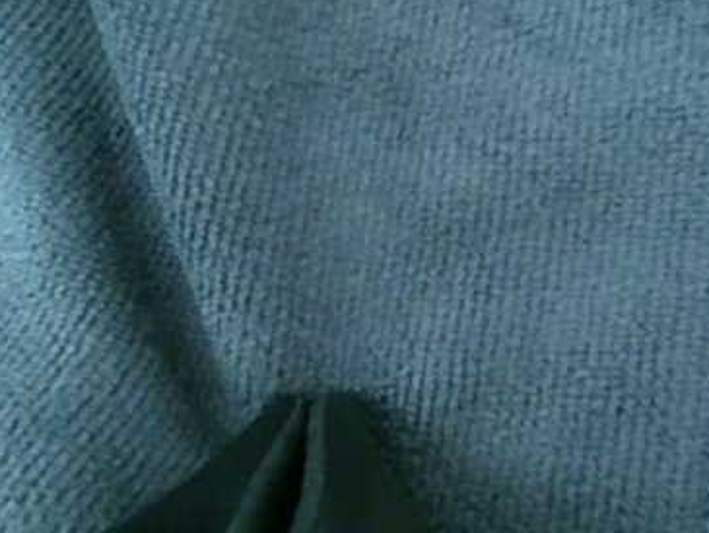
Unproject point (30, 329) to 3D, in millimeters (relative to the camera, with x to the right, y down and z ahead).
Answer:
(-49, 9, 118)

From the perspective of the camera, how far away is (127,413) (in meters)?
0.114

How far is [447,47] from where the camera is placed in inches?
4.51

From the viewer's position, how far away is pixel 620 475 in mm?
99

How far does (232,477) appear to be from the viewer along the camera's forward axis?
0.087 metres

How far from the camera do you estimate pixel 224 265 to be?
0.369ft

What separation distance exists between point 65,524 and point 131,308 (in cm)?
3.2

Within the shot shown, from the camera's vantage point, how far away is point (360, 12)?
0.382 ft

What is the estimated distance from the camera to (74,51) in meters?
0.124

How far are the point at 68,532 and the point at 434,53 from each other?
0.289 ft

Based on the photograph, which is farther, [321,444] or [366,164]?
[366,164]

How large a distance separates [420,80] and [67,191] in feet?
0.189

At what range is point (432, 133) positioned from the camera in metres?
0.113

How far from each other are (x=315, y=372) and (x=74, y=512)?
40mm

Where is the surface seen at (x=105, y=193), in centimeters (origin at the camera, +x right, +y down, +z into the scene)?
(-3.9, -1.2, 12.1)

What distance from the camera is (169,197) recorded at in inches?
4.56

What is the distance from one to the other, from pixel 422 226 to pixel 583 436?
0.037 metres

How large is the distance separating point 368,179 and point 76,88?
50 millimetres

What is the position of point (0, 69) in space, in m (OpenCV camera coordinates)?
(-0.057, -0.032, 0.124)

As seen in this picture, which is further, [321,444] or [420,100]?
[420,100]
